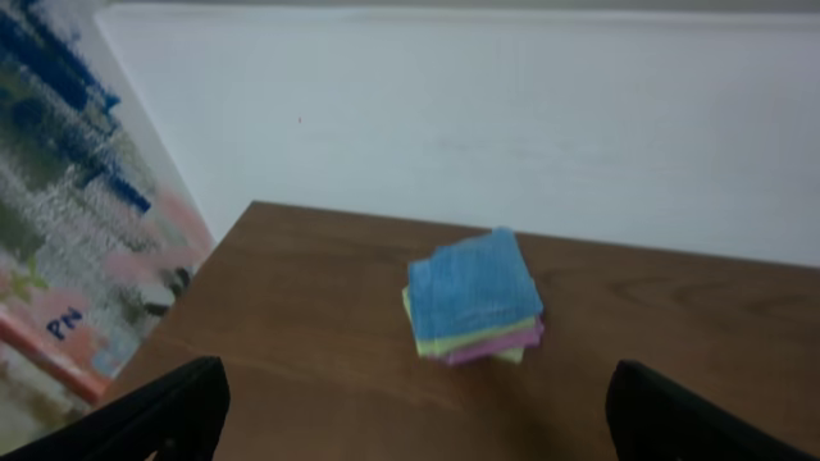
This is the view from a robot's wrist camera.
From the fingertips, the distance to the blue cloth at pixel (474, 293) comes to 44.7 cm.
